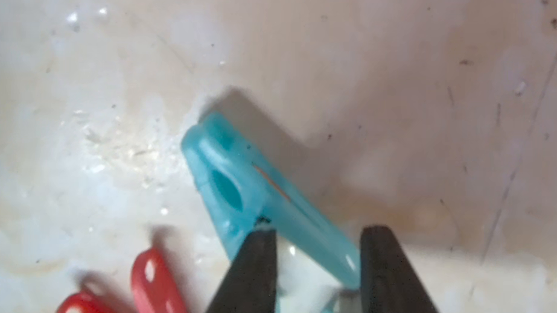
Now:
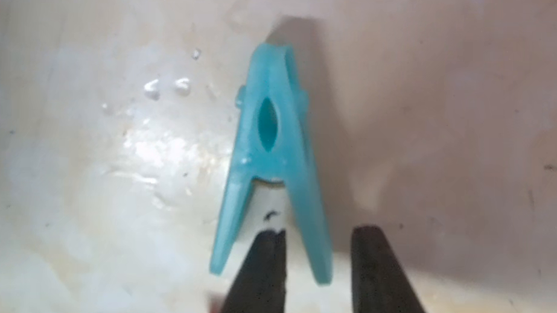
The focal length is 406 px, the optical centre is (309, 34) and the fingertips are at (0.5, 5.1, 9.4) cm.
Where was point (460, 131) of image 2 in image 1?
[377, 34]
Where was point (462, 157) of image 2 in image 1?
[381, 60]
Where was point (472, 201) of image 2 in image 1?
[395, 105]
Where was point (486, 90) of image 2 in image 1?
out of view
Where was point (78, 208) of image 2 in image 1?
[9, 152]
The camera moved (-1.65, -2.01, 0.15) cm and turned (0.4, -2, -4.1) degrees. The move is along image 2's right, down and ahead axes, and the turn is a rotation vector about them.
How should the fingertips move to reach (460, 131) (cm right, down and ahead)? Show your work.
In image 1: (377, 34)
Lens distortion: small
With the camera's turn undone = (377, 34) rotated by (-0.4, 2, 4.1) degrees = (391, 42)
Parallax in y = 42 - 131 = -89 px
Pixels from centre = 42 - 34 = 8 px
Depth = (focal length * move down - pixels from centre * move ahead) / parallax = (406 * (-2.01) - 8 * 0.15) / (-89) = (-816.06 - 1.2) / (-89) = -817.26 / (-89) = 9.2 cm
Right of the camera = (x - centre x) * depth / focal length = (460 - 309) * 9.2 / 406 = 3.4 cm
Down from the camera = (y - centre y) * depth / focal length = (131 - 34) * 9.2 / 406 = 2.2 cm
Offset = (right, down, depth) - fingertips = (3.4, 2.2, 9.2) - (0.5, 5.1, 9.4) = (2.9, -2.9, -0.2) cm
Would the fingertips close on that exact spot? no
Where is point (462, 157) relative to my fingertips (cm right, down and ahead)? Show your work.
In image 1: (381, 60)
Lens distortion: small
With the camera's turn undone = (381, 60) rotated by (-0.4, 2, 4.1) degrees = (394, 69)
Parallax in y = 69 - 157 = -88 px
Pixels from centre = 69 - 34 = 35 px
Depth = (focal length * move down - pixels from centre * move ahead) / parallax = (406 * (-2.01) - 35 * 0.15) / (-88) = (-816.06 - 5.25) / (-88) = -821.31 / (-88) = 9.3 cm
Right of the camera ≈ 3.5 cm
Down from the camera ≈ 2.6 cm
Offset = (right, down, depth) - fingertips = (3.5, 2.6, 9.3) - (0.5, 5.1, 9.4) = (3.0, -2.5, -0.1) cm
Would the fingertips close on that exact spot? no
